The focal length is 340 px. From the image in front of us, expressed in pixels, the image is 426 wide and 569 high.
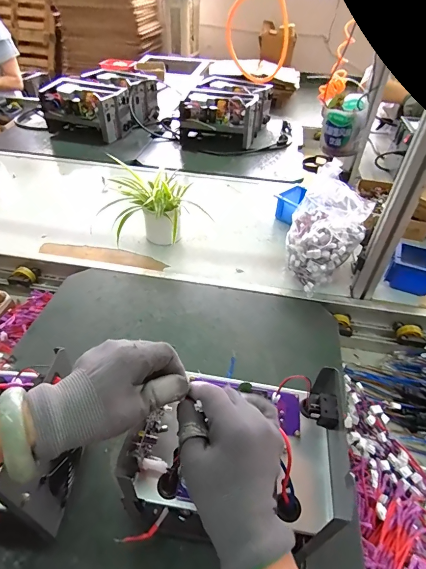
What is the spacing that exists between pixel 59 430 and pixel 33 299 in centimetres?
60.3

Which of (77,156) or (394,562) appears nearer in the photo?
(394,562)

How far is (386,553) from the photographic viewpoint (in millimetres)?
470

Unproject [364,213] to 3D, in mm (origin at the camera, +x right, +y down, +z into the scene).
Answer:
(302, -142, 687)

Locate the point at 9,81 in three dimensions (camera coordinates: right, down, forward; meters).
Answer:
(-1.133, -1.125, 1.915)

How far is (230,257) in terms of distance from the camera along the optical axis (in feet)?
2.765

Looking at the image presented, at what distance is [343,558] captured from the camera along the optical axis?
0.420 meters

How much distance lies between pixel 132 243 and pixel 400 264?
2.071ft

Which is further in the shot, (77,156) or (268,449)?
(77,156)

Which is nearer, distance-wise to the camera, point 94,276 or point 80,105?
point 94,276

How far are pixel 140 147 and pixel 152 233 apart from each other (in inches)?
26.70

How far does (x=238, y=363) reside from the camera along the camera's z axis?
0.595 meters

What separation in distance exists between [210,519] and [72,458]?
265 mm

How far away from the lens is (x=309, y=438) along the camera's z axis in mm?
414

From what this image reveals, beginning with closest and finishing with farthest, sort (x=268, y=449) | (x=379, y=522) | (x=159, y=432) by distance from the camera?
(x=268, y=449) → (x=159, y=432) → (x=379, y=522)

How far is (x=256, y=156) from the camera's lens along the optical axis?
4.234 ft

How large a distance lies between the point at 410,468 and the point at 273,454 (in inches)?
16.39

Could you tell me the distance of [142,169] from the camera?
47.42 inches

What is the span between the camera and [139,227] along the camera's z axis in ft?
2.909

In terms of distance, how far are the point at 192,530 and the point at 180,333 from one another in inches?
12.88

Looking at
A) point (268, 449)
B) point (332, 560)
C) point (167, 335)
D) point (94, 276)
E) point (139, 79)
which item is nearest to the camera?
point (268, 449)

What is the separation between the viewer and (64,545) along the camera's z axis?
422 millimetres

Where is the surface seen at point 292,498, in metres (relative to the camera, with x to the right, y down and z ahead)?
(0.078, 0.211, 0.340)
